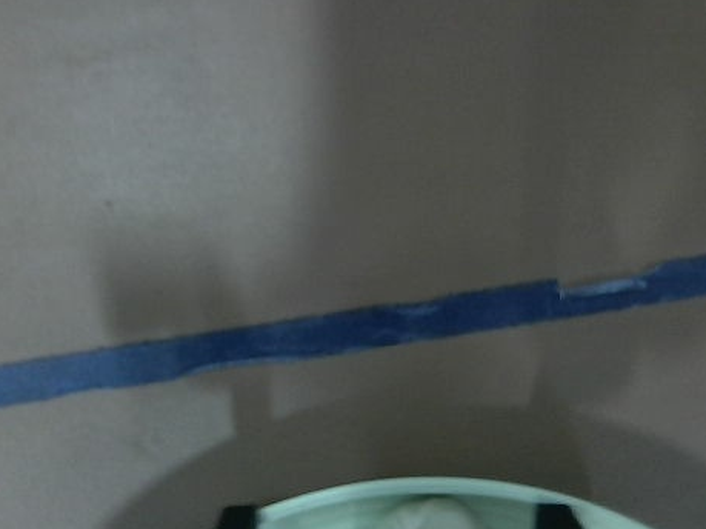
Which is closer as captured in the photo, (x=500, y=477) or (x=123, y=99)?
(x=123, y=99)

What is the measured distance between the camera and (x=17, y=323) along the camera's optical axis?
0.469 ft

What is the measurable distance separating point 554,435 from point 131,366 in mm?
97

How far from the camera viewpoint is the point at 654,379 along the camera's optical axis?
0.163 metres

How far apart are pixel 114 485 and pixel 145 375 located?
0.096ft

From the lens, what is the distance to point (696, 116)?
0.464 ft

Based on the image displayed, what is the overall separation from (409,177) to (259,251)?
33 mm

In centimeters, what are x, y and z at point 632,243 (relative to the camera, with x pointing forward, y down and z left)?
(15.0, -0.4, -5.8)

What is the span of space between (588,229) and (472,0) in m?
0.052

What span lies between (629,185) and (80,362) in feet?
0.388

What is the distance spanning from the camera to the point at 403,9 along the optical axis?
0.423ft

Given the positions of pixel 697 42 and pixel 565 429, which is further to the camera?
pixel 565 429

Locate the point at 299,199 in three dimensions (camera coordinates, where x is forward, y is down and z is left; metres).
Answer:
(0.140, -0.013, 0.011)

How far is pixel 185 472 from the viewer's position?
0.522ft

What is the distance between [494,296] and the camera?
5.96 inches

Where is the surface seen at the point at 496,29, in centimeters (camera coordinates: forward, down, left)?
(13.2, -4.3, -2.6)

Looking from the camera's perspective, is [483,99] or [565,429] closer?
[483,99]

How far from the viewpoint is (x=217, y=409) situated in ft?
0.506

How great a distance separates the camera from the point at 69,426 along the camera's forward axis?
15.2cm

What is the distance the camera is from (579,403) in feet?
0.535

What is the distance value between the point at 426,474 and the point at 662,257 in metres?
0.071
